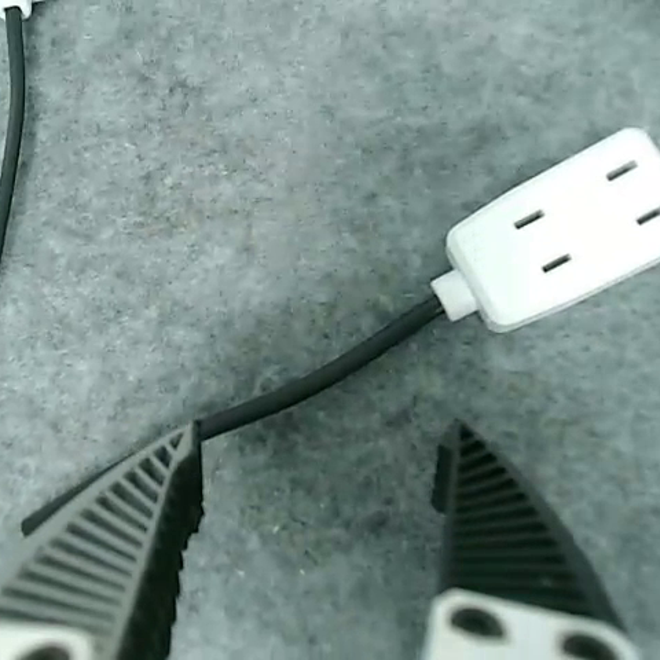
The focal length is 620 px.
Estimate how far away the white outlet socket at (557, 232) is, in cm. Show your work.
Real span ≈ 2.8 cm
Edges: (529, 180), (591, 294)
Span in the image = √((591 - 529)² + (294 - 180)²) = 130 px
Distance = focal length × real span / span in the image = 620 × 2.8 / 130 = 13.4 cm
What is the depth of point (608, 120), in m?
0.150
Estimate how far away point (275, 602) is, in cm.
15.3
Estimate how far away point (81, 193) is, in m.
0.165
